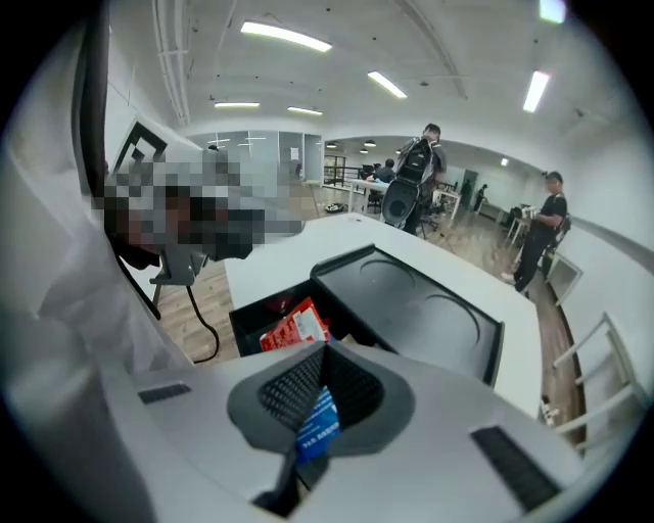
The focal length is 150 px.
**What is the distance between the surface at column 326, row 276 and the surface at column 377, row 270, measured point to point?**
7.9 cm.

**Check if the surface at column 370, row 323 is closer to camera than the surface at column 403, row 275.**
Yes.

**Along the viewing direction, how far away is the surface at column 389, row 345?**
12.8 cm.

**What distance separates the surface at column 278, row 295 from the camera?**
18.9 cm.

**Measure the surface at column 370, row 343 to the surface at column 389, row 345, straight line.**
2.5 cm.

**Estimate the real-world distance between the surface at column 278, row 295 and the surface at column 370, row 323.**
11.5 cm.

**Now determine: the surface at column 377, row 270 or the surface at column 370, row 343, which is farther from the camera?**
The surface at column 377, row 270.

**Where along the depth axis is the surface at column 326, row 276, counting from the camera?**
20.6 cm.

